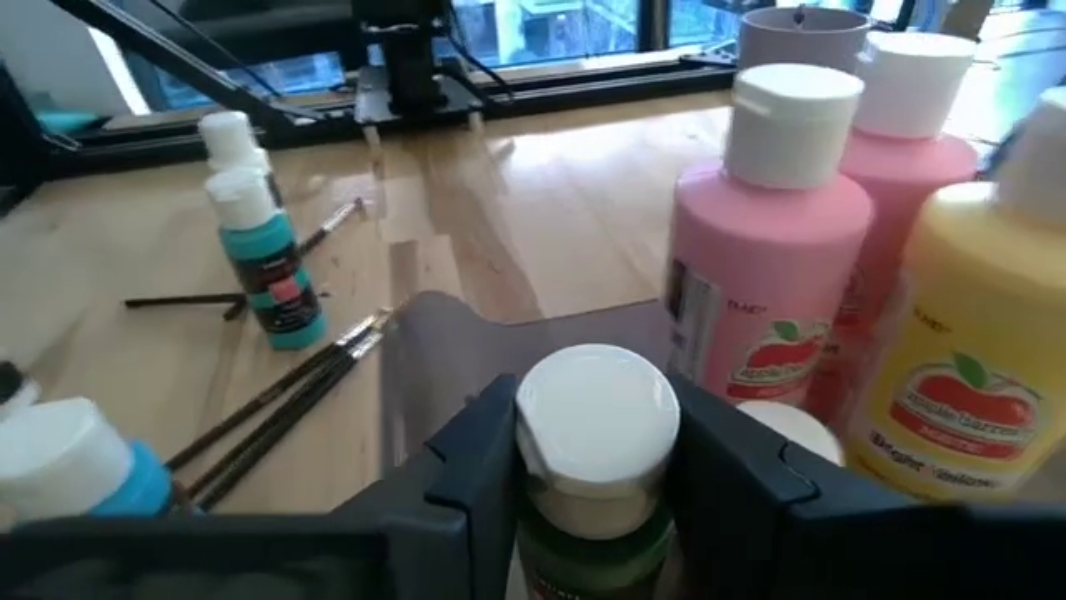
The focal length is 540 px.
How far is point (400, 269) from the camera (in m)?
0.37
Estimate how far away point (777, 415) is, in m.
0.13
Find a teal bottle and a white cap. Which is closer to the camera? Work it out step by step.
Teal bottle: at (257, 234), depth ≈ 26.5 cm
White cap: at (793, 99), depth ≈ 11.4 cm
Comparison: 11.4 < 26.5
Closer to the camera: white cap
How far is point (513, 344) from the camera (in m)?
0.30
